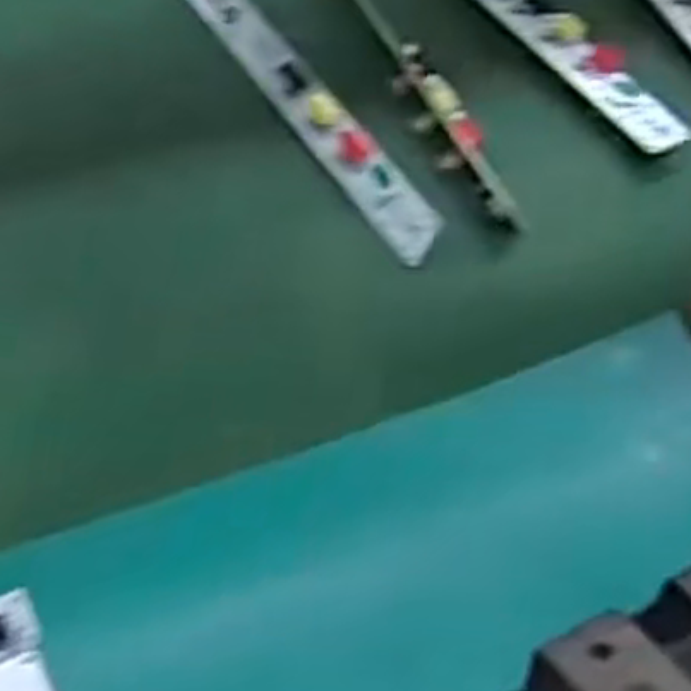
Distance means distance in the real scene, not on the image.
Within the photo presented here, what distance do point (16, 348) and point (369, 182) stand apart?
0.147 metres

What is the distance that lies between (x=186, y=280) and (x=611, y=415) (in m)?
0.160

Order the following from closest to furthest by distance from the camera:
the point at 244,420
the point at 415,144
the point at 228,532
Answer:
the point at 228,532
the point at 244,420
the point at 415,144

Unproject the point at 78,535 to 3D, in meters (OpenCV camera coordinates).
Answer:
(-0.083, 0.058, 0.401)

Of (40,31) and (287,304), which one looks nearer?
(287,304)

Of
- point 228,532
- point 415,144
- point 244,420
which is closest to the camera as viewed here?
point 228,532

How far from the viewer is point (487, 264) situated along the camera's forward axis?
48.7 centimetres

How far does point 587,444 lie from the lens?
1.406ft

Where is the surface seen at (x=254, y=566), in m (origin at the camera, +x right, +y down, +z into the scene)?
(-0.028, 0.067, 0.395)

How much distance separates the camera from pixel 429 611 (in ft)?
1.284

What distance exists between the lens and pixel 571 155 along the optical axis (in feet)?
1.721

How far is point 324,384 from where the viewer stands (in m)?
0.449

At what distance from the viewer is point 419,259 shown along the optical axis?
19.00 inches

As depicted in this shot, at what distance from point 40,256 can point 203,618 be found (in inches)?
6.36

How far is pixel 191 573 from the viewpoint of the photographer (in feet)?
1.292

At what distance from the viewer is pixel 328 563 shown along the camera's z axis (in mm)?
398

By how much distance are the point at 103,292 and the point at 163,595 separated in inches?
4.96

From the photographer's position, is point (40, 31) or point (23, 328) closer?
point (23, 328)

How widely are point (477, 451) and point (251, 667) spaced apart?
0.102 metres

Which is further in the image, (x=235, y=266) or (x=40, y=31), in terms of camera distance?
(x=40, y=31)

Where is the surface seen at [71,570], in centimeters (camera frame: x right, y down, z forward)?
(-8.3, 6.7, 39.2)

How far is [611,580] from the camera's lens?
40.2cm

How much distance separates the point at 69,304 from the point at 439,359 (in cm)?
13.5
